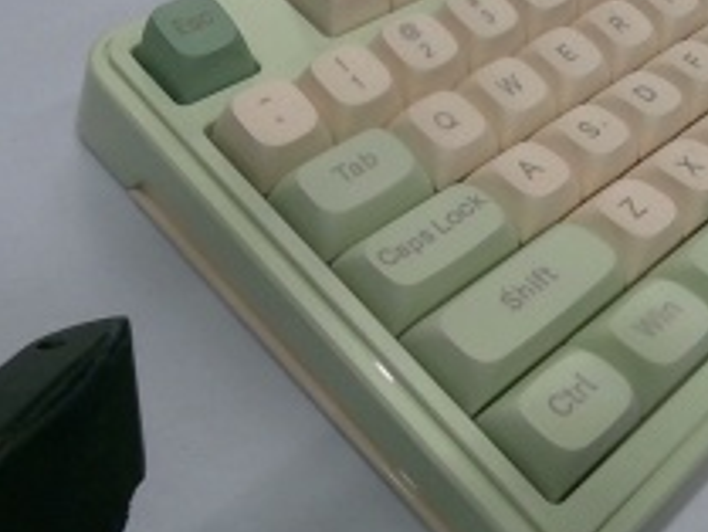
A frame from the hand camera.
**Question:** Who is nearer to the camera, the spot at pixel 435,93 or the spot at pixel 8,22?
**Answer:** the spot at pixel 435,93

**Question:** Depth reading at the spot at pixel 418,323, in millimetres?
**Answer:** 126 mm

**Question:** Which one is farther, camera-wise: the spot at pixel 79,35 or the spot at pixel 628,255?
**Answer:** the spot at pixel 79,35

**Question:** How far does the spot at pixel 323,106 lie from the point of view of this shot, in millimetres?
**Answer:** 148 mm

